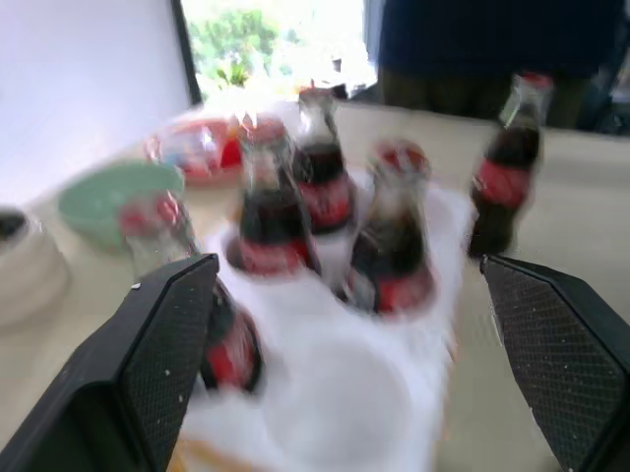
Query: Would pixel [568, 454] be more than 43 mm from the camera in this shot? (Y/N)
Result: Y
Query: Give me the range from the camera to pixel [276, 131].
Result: 229 mm
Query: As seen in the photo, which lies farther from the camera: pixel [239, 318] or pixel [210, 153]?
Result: pixel [210, 153]
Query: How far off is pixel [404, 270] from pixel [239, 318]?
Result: 97 mm
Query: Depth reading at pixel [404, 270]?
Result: 226 mm
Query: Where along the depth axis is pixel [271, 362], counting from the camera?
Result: 219 mm
